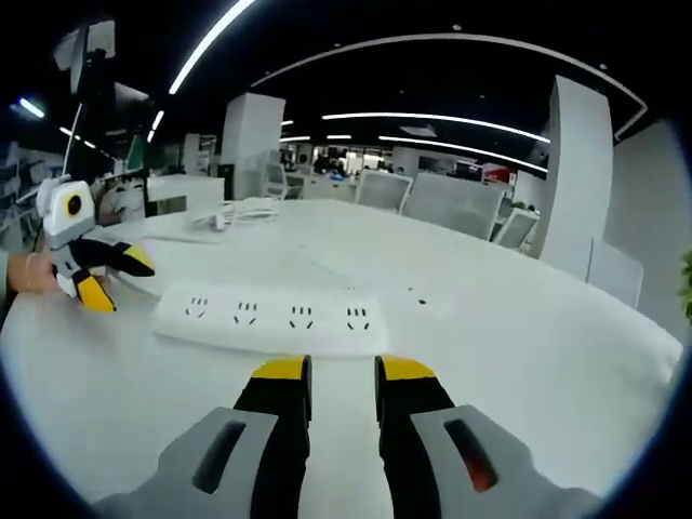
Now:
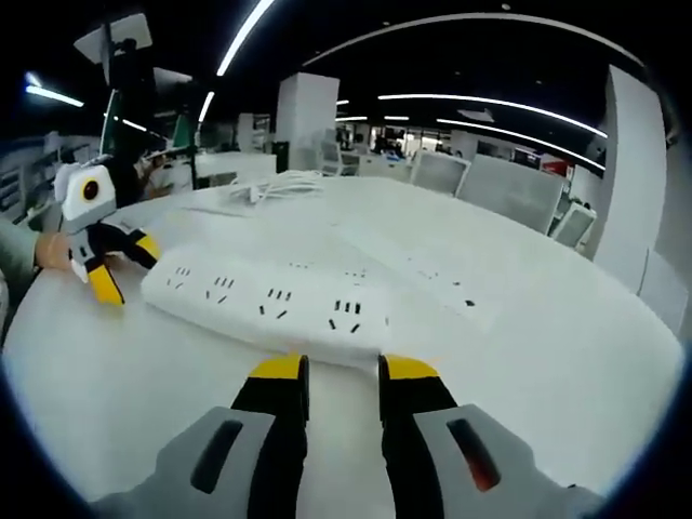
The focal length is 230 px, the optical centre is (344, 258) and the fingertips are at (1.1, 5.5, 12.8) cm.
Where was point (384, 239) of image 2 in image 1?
[347, 259]
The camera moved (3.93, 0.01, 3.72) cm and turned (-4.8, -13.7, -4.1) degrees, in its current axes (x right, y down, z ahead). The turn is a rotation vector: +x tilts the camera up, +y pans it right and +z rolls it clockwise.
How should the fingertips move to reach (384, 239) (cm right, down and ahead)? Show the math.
Match in image 1: (347, 259)
Lens distortion: small
With the camera's turn undone = (347, 259) rotated by (4.8, 13.7, 4.1) degrees = (404, 242)
Parallax in x = 404 - 384 = 20 px
Pixels from centre = 404 - 344 = 60 px
Depth = (focal length * move right - pixels from centre * move ahead) / parallax = (230 * 3.93 - 60 * 3.72) / 20 = (903.9 - 223.2) / 20 = 680.7 / 20 = 34.0 cm
Right of the camera = (x - centre x) * depth / focal length = (384 - 344) * 34.0 / 230 = 5.9 cm
Down from the camera = (y - centre y) * depth / focal length = (239 - 258) * 34.0 / 230 = -2.8 cm
From the fingertips = (right, down, depth) - fingertips = (5.9, -2.8, 34.0) - (1.1, 5.5, 12.8) = (4.8, -8.3, 21.2) cm
Between the fingers? no
